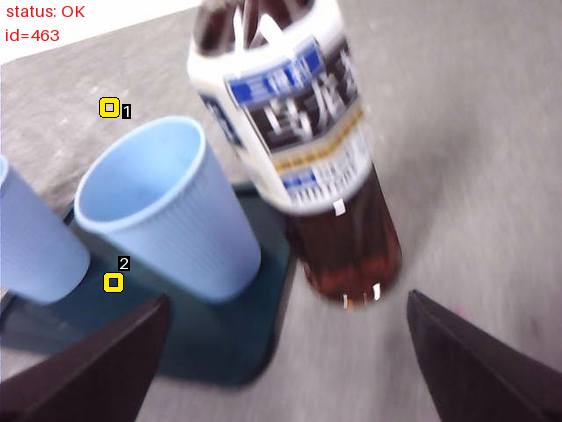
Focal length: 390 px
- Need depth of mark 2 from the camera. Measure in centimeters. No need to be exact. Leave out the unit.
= 33
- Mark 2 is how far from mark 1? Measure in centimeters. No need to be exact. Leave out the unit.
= 31
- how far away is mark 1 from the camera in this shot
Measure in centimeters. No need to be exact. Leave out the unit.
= 55
